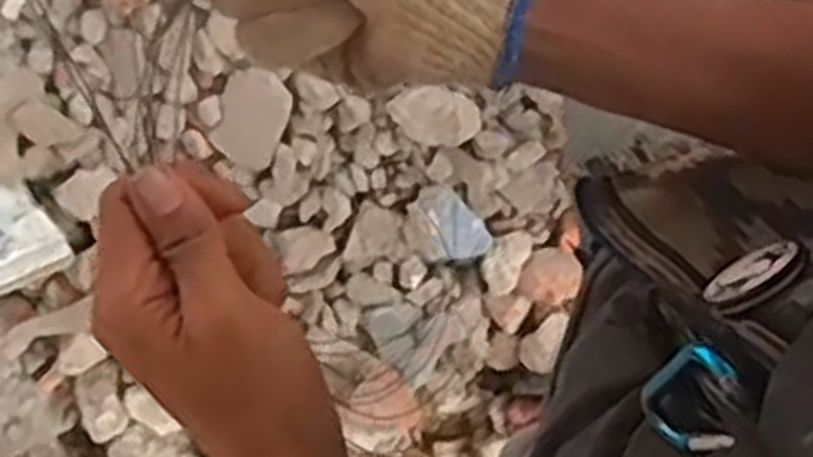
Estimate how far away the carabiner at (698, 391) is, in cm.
39.4
